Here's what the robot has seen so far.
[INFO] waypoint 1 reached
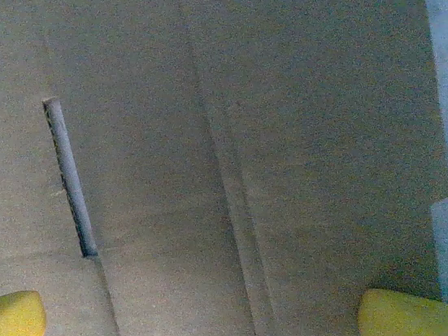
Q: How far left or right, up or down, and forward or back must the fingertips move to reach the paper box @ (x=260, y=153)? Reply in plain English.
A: Using the gripper's own axes, the move from the fingertips to the paper box @ (x=260, y=153) is 1.7 cm right, 4.0 cm up and 2.0 cm forward.
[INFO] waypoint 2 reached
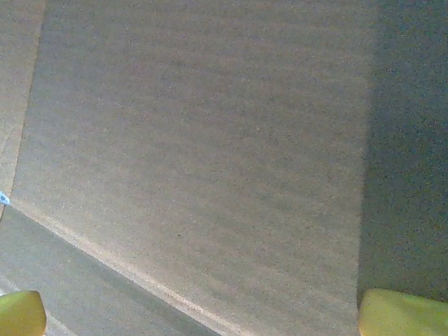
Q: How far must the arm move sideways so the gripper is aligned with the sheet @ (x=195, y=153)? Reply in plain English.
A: In the left-right direction, the sheet @ (x=195, y=153) is displaced from the claw by 0.2 cm left.
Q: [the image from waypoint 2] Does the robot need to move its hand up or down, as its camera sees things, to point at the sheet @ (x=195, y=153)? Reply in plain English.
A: To point straight at the sheet @ (x=195, y=153), the robot's hand shifts in its camera picture up.
